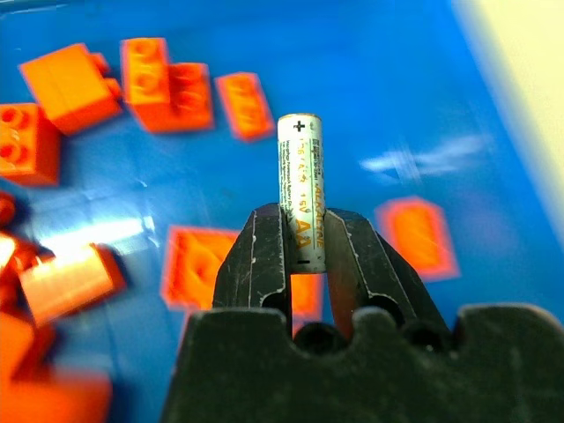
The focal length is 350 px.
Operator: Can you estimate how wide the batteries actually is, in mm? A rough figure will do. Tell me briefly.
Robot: To grasp the batteries, the gripper must open about 14mm.
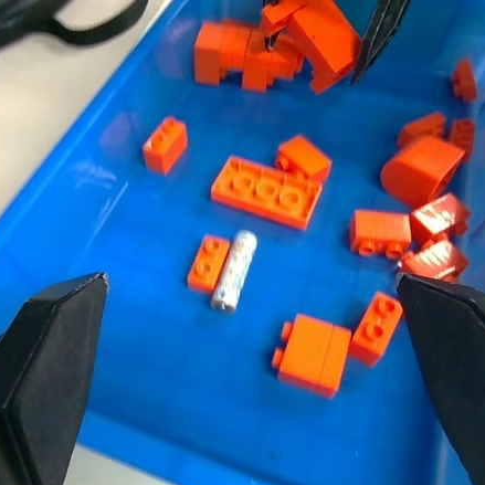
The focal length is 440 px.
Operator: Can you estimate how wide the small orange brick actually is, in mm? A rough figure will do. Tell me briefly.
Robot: To grasp the small orange brick, the gripper must open about 15mm.
